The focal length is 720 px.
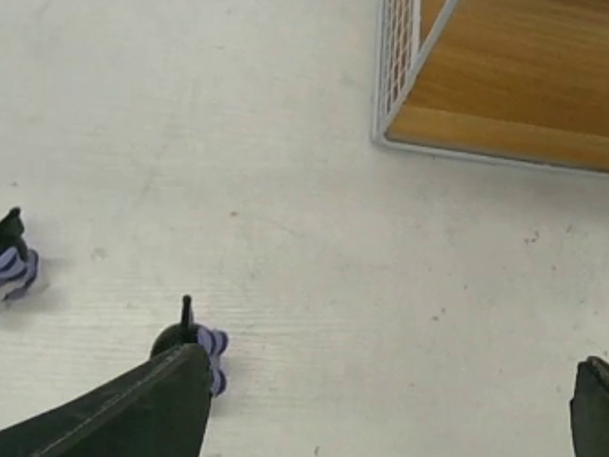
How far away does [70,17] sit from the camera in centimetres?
42.1

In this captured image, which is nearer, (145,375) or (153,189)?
(145,375)

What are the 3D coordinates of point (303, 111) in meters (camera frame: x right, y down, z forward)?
(0.001, -0.067, 0.424)

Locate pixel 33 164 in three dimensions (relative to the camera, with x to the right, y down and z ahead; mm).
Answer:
(-136, -32, 395)

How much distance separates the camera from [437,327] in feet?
1.303

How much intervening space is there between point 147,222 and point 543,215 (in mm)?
228

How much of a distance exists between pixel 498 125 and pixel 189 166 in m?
0.178

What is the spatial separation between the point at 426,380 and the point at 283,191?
0.131 meters

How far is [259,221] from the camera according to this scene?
1.318ft

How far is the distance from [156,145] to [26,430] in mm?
314

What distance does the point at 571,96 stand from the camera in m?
0.438

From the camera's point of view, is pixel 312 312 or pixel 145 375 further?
pixel 312 312

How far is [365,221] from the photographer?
41.0cm

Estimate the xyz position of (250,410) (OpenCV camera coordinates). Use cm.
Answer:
(-2.7, 9.3, 37.2)

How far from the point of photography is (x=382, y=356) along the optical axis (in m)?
0.388

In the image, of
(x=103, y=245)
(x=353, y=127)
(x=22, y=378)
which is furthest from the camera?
(x=353, y=127)

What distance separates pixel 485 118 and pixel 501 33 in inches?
2.41

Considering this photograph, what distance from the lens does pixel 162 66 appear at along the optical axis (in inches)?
16.54

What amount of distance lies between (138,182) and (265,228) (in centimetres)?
7.0

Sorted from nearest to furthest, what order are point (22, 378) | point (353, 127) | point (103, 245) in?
point (22, 378)
point (103, 245)
point (353, 127)

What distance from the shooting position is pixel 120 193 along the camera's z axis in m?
0.396

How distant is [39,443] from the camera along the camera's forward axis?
0.318ft
